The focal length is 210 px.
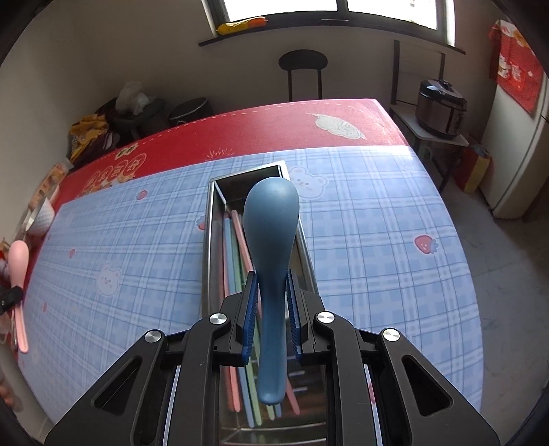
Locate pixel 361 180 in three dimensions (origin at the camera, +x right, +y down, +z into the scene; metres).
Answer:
(0.119, -0.063, 0.257)

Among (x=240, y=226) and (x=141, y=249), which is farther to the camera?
(x=141, y=249)

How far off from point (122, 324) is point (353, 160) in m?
0.388

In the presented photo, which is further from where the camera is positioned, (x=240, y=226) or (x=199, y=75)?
(x=199, y=75)

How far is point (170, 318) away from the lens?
0.198 m

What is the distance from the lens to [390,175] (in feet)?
0.828

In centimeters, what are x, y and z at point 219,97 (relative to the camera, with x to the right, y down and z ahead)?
(-29.4, -74.3, 101.8)

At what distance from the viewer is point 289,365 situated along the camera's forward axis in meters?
0.155

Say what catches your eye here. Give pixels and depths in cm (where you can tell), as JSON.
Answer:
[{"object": "pink spoon", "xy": [17, 261]}, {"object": "rice cooker", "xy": [441, 108]}, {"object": "blue spoon", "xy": [271, 237], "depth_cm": 11.5}, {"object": "tray", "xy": [209, 240], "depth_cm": 19.8}]

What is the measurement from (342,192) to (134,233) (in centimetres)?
31.1

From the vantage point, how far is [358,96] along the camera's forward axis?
0.968m

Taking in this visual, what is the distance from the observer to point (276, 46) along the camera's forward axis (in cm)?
77.6

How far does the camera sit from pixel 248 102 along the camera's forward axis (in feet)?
3.434

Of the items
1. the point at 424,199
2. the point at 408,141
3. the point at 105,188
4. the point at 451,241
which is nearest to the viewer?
the point at 451,241

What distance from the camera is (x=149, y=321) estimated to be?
199mm

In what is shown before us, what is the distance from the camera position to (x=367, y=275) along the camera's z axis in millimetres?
188

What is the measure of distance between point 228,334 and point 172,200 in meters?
0.284

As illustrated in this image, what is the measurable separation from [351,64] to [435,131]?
1.809 feet
